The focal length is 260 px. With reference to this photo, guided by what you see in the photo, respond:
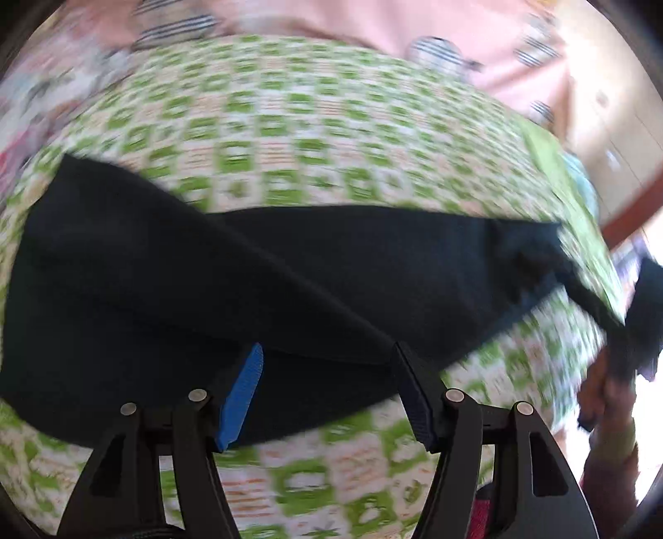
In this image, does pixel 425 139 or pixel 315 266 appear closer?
pixel 315 266

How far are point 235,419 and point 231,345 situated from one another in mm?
93

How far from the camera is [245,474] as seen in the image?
130mm

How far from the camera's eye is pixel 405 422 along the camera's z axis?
17.3cm

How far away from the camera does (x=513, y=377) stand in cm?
21.3

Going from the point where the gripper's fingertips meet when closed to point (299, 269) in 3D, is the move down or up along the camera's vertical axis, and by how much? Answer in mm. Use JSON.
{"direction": "up", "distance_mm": 42}

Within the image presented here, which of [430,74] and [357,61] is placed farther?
[430,74]

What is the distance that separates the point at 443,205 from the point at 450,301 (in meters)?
0.13

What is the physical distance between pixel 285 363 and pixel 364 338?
60 mm

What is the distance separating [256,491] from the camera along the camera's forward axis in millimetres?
125

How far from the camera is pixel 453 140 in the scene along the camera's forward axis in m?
0.36

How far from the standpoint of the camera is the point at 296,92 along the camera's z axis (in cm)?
28.6

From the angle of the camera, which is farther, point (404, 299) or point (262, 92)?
point (262, 92)

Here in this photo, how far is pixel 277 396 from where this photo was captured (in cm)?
15.8

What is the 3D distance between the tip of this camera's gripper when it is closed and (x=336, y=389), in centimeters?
6.0

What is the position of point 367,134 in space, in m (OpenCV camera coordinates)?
(0.056, -0.194, 0.304)

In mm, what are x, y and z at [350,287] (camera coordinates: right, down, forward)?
(19, 7, 200)

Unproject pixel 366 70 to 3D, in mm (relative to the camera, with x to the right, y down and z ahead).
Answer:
(71, -364, 332)

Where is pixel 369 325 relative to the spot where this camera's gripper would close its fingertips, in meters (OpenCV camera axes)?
(0.033, 0.000, 0.056)

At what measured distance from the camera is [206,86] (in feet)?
0.81

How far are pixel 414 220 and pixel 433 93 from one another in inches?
13.96

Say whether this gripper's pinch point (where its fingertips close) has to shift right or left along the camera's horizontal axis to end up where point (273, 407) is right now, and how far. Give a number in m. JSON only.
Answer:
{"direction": "left", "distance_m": 0.035}

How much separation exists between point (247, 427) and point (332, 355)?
79 millimetres

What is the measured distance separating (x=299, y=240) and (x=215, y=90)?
0.26 meters

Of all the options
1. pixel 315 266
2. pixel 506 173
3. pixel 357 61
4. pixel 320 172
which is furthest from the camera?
pixel 506 173

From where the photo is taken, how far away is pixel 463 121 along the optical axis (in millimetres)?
382

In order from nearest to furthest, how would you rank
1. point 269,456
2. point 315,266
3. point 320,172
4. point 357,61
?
1. point 269,456
2. point 315,266
3. point 320,172
4. point 357,61
